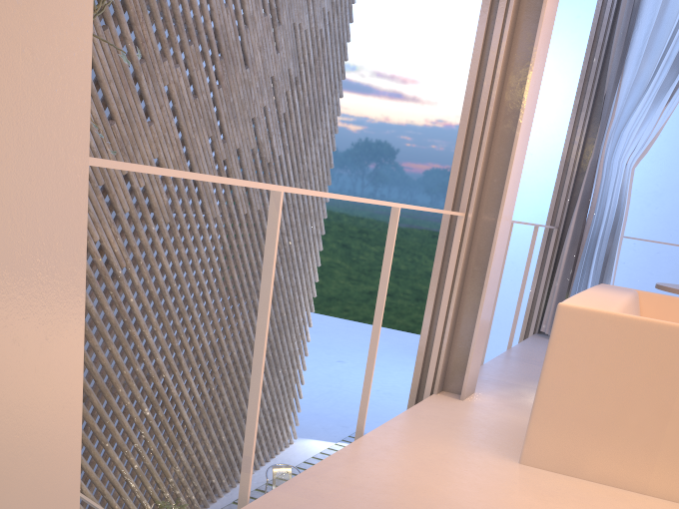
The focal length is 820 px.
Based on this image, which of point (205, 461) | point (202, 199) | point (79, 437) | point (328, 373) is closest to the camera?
point (79, 437)

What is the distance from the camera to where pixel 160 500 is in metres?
4.16

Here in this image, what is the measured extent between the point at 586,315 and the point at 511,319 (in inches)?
346

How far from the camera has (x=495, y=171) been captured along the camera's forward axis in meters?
2.38

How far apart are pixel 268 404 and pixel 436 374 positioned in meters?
3.54

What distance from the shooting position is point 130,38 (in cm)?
352

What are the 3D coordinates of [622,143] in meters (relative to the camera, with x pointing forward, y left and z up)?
(4.01, -1.25, 0.45)

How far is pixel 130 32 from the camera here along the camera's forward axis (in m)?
3.63

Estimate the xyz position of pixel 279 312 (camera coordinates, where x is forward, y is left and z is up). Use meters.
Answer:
(5.65, 0.40, -0.38)

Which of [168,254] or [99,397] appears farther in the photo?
[168,254]

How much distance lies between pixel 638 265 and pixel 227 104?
671 cm

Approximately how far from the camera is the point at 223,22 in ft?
14.2

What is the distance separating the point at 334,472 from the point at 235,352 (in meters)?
3.50

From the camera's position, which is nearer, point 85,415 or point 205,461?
point 85,415

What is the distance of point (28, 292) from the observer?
2.16ft

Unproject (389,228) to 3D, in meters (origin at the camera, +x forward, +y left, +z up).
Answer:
(1.81, -0.10, 0.05)

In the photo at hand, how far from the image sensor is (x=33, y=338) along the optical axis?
67 centimetres

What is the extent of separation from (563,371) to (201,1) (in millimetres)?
2884

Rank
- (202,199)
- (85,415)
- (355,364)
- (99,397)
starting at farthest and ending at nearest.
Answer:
(355,364), (202,199), (99,397), (85,415)

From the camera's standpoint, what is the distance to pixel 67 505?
718 mm

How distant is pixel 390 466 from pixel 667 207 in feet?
29.2

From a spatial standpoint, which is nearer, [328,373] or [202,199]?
[202,199]

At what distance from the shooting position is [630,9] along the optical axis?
12.4ft
